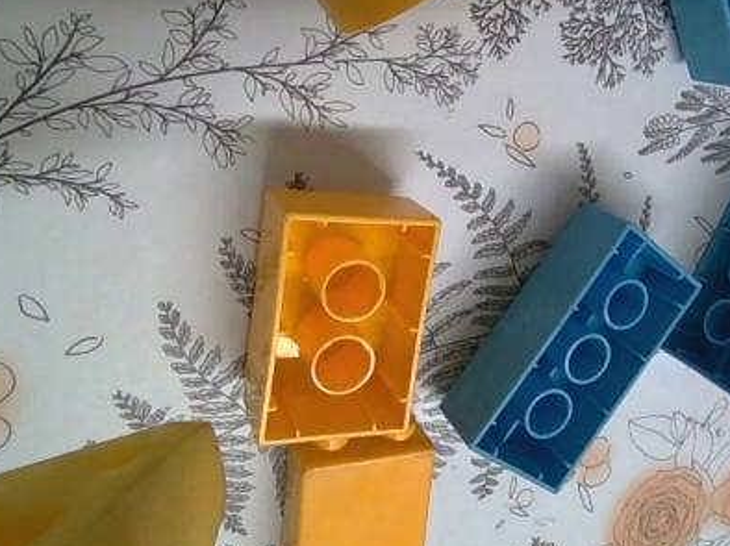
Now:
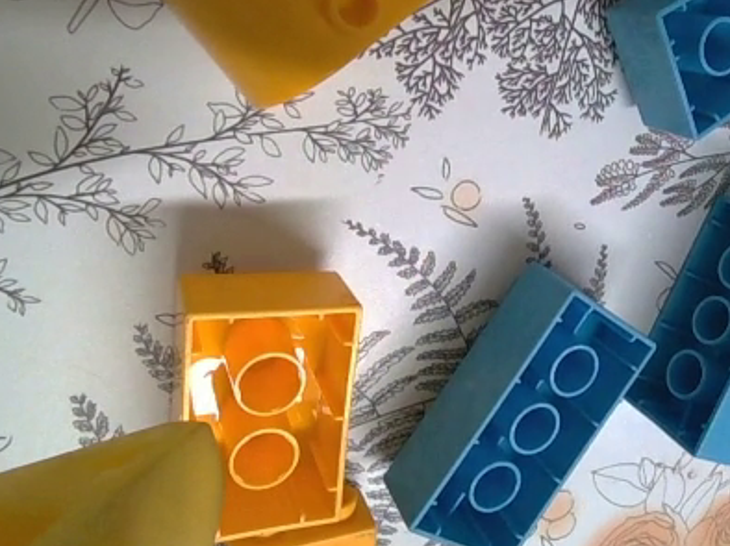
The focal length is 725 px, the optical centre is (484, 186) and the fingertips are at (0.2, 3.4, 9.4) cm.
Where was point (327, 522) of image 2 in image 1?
[395, 435]
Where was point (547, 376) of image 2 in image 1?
[600, 309]
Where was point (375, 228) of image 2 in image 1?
[443, 161]
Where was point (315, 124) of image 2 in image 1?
[396, 56]
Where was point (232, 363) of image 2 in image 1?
[320, 267]
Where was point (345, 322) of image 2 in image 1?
[425, 235]
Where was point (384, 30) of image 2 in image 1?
out of view
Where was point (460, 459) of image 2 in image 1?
[519, 382]
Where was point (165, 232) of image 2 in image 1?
[255, 149]
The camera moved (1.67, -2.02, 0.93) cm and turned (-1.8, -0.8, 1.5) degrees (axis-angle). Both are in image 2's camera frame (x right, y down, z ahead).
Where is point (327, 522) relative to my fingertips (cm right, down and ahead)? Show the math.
Same point in image 1: (395, 435)
Lens distortion: small
Without the rotation = (395, 435) rotated by (1.8, 0.8, -1.5) degrees = (412, 412)
Parallax in y = 412 - 522 = -110 px
Pixels from centre = 412 - 186 = 226 px
Depth = (focal length * move down - pixels from centre * move ahead) / parallax = (725 * (-2.02) - 226 * 0.93) / (-110) = (-1464.5 - 210.18) / (-110) = -1674.68 / (-110) = 15.2 cm
Right of the camera = (x - centre x) * depth / focal length = (327 - 484) * 15.2 / 725 = -3.3 cm
Down from the camera = (y - centre y) * depth / focal length = (522 - 186) * 15.2 / 725 = 7.0 cm
From the fingertips = (right, down, depth) - fingertips = (-3.3, 7.0, 15.2) - (0.2, 3.4, 9.4) = (-3.5, 3.6, 5.8) cm
Between the fingers? no
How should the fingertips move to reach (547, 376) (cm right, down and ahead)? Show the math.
Same point in image 1: (600, 309)
Lens distortion: small
Without the rotation = (600, 309) rotated by (1.8, 0.8, -1.5) degrees = (613, 283)
Parallax in y = 283 - 376 = -93 px
Pixels from centre = 283 - 186 = 97 px
Depth = (focal length * move down - pixels from centre * move ahead) / parallax = (725 * (-2.02) - 97 * 0.93) / (-93) = (-1464.5 - 90.21) / (-93) = -1554.71 / (-93) = 16.7 cm
Right of the camera = (x - centre x) * depth / focal length = (547 - 484) * 16.7 / 725 = 1.5 cm
Down from the camera = (y - centre y) * depth / focal length = (376 - 186) * 16.7 / 725 = 4.4 cm
From the fingertips = (right, down, depth) - fingertips = (1.5, 4.4, 16.7) - (0.2, 3.4, 9.4) = (1.3, 1.0, 7.3) cm
Between the fingers? no
